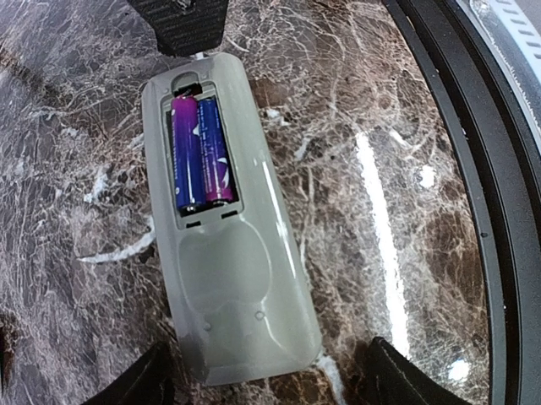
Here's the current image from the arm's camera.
what is distance of point (270, 230) to the camera
(in mm)
Answer:
93 millimeters
What's the z-distance of point (165, 317) from the camera? (in mm)
Answer:
109 millimeters
Which sits in front relative to the camera, point (74, 192) or point (279, 359)?
Answer:
Point (279, 359)
How far are point (330, 146) and point (270, 230) from each other? (in mm)
Answer:
49 millimeters
What's the depth to point (483, 114)? (in mm)
Answer:
111 millimeters
Could you work out the distance between point (395, 186) and point (483, 114)? (in mm)
Answer:
68 millimeters
